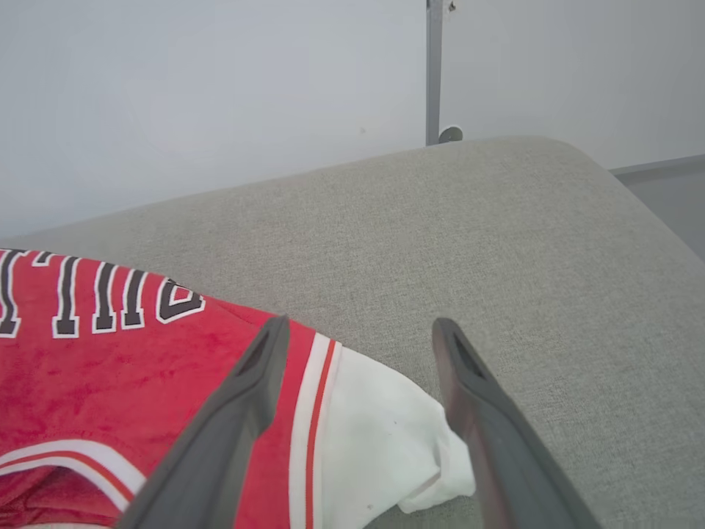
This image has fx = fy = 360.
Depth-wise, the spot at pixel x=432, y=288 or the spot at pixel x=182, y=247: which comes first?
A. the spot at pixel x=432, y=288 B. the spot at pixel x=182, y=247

A

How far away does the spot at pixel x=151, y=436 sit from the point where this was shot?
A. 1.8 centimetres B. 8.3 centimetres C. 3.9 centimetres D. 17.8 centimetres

D

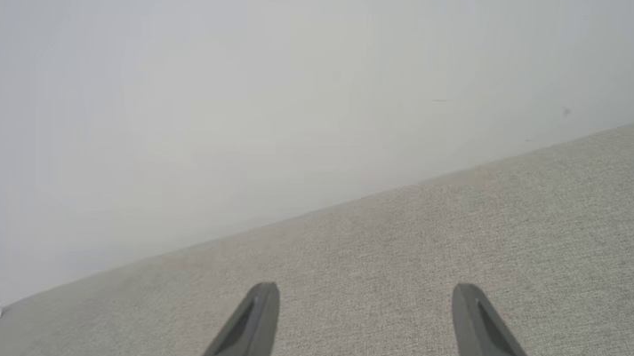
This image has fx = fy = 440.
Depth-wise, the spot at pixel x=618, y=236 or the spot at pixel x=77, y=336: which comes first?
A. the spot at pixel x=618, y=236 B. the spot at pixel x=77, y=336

A

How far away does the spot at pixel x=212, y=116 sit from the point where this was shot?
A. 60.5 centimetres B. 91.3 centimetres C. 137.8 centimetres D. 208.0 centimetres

A

